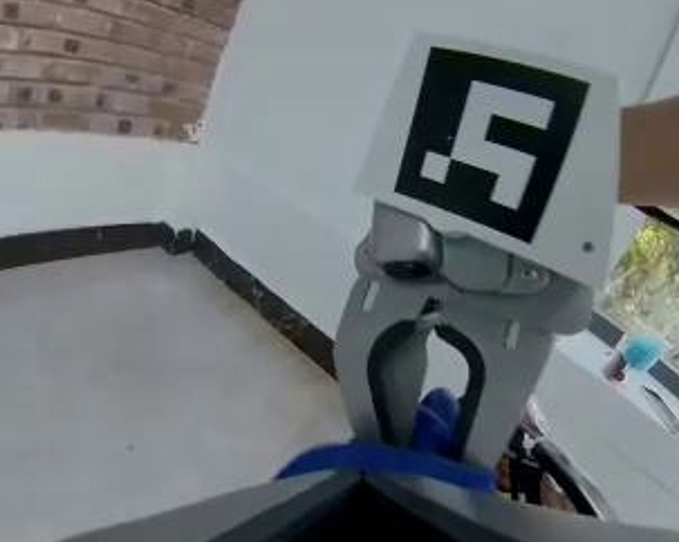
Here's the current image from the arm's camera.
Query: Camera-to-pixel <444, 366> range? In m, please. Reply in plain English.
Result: From the viewpoint of this photo, pixel <444, 366> is 0.672 m away.
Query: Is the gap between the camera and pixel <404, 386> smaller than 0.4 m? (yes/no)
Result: yes
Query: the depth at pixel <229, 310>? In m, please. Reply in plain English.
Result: The z-distance from the camera to pixel <229, 310> is 0.925 m.
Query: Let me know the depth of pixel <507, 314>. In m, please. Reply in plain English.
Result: From the look of it, pixel <507, 314> is 0.134 m from the camera.
